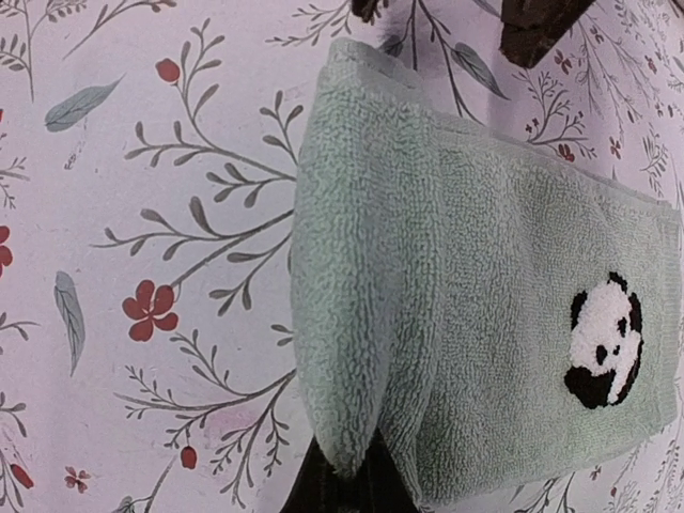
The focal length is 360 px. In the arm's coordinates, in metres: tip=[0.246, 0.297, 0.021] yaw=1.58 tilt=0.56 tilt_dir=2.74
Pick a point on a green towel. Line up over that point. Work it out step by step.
Green towel: at (485, 288)
Spot straight below the gripper: (348, 440)
Offset right in the picture ≈ 0.046 m
Offset up in the picture ≈ 0.042 m
Picture right, in the arm's axes = (cos(yaw), sin(yaw)) = (cos(1.58), sin(1.58)) = (-0.009, 1.000)
Picture up, in the arm's axes = (-sin(yaw), cos(yaw)) = (-1.000, -0.009)
Move = offset right · picture right + offset up · picture up = 0.046 · (-0.009, 1.000) + 0.042 · (-1.000, -0.009) = (-0.042, 0.046) m
New position = tip + move = (0.246, 0.297) + (-0.042, 0.046) = (0.204, 0.343) m
Length of the move = √((-0.042)² + 0.046²) = 0.062 m
Lined up before moving (within 0.02 m)? 0.062 ≥ 0.02, so no
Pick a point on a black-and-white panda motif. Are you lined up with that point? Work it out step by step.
Black-and-white panda motif: at (606, 342)
Spot straight below the gripper: (348, 440)
Offset right in the picture ≈ 0.114 m
Offset up in the picture ≈ 0.015 m
Picture right, in the arm's axes = (cos(yaw), sin(yaw)) = (cos(1.58), sin(1.58)) = (-0.009, 1.000)
Picture up, in the arm's axes = (-sin(yaw), cos(yaw)) = (-1.000, -0.009)
Move = offset right · picture right + offset up · picture up = 0.114 · (-0.009, 1.000) + 0.015 · (-1.000, -0.009) = (-0.016, 0.114) m
New position = tip + move = (0.246, 0.297) + (-0.016, 0.114) = (0.230, 0.411) m
Length of the move = √((-0.016)² + 0.114²) = 0.115 m
Lined up (within 0.02 m)? 0.115 ≥ 0.02, so no
